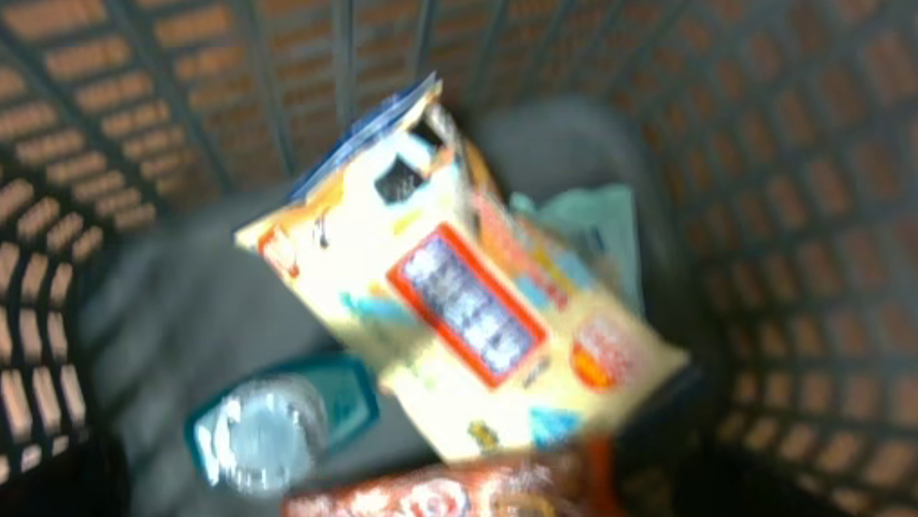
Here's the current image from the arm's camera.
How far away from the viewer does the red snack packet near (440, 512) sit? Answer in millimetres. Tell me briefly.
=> About 296 mm.
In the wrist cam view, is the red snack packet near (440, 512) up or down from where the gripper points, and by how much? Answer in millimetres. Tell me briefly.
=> I'd say 174 mm down.
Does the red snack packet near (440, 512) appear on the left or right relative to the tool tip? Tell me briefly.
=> I'm going with right.
